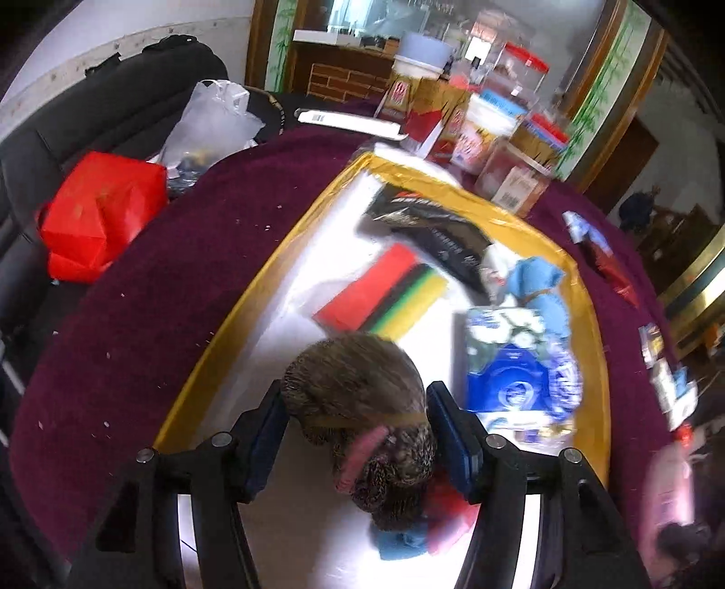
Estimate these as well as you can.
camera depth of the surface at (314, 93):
986 mm
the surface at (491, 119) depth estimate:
270 mm
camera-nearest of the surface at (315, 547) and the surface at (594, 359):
the surface at (315, 547)
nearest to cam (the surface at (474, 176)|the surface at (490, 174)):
the surface at (490, 174)
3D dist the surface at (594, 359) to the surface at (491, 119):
313 mm
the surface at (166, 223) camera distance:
165 mm
